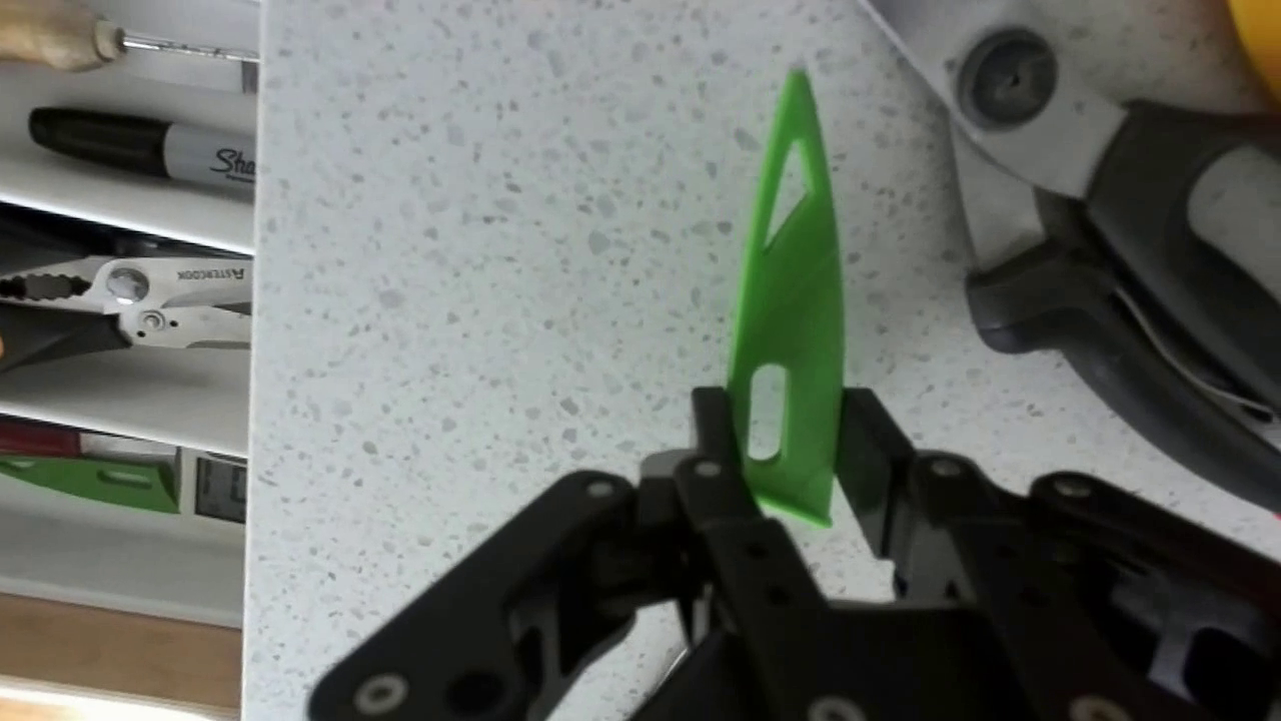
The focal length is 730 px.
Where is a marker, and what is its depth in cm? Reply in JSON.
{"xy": [141, 144], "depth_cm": 29.1}
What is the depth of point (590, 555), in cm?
11.0
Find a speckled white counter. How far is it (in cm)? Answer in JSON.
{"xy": [481, 299], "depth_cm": 17.3}
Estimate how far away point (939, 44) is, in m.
0.146
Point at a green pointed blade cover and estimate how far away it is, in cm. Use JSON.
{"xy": [801, 299], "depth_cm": 15.5}
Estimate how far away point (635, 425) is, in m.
0.188
